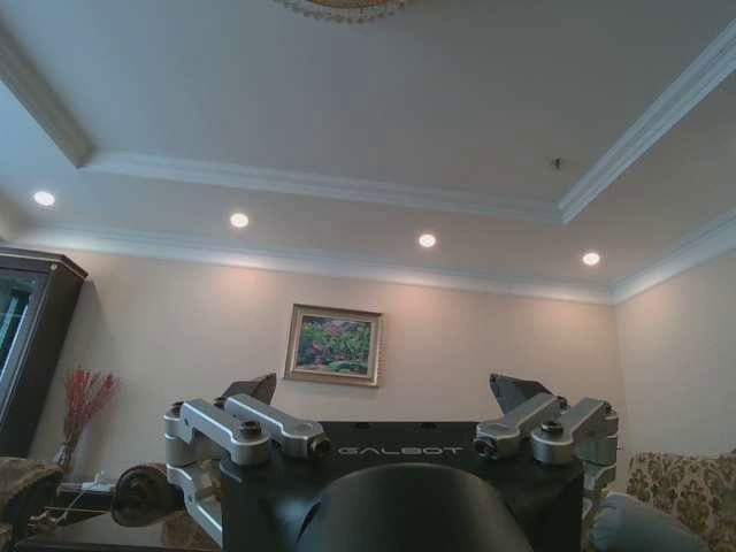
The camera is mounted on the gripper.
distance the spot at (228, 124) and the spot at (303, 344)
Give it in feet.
6.2 ft
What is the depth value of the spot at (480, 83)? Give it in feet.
7.6 ft
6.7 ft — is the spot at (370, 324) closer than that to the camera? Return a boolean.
False
